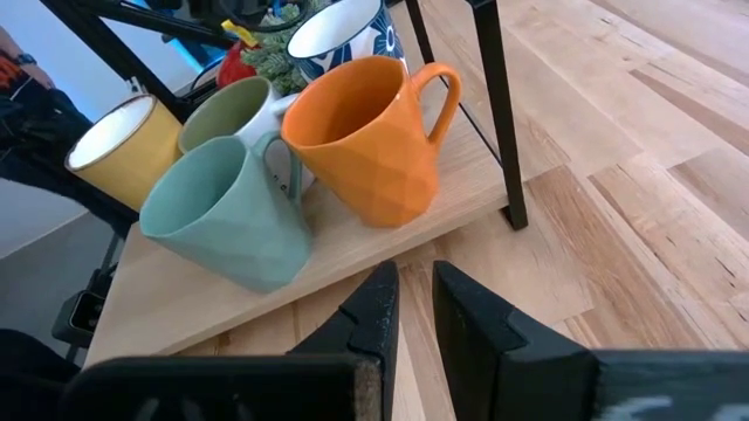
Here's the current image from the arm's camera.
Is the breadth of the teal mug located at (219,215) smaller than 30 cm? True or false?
true
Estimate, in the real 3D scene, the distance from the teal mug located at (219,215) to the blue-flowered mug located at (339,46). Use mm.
approx. 141 mm
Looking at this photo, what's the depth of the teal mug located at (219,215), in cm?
approx. 22.6 cm
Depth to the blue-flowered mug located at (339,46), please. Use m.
approx. 0.264 m
